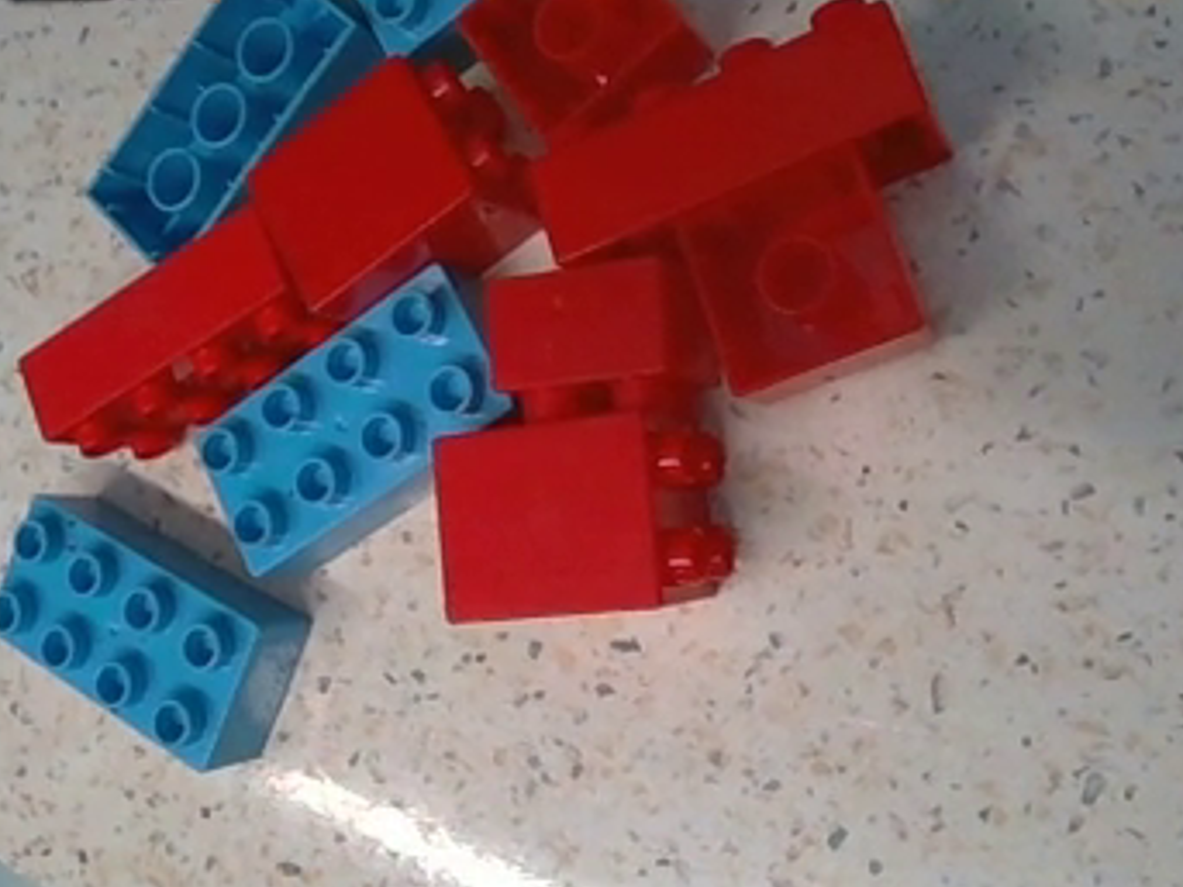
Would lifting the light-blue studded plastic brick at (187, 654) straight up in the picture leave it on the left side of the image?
yes
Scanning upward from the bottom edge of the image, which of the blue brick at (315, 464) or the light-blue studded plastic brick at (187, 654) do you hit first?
the light-blue studded plastic brick
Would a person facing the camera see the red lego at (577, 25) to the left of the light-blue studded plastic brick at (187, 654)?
yes
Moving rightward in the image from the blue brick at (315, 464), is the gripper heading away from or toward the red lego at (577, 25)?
toward
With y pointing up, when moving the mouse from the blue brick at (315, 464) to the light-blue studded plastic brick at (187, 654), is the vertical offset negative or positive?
negative
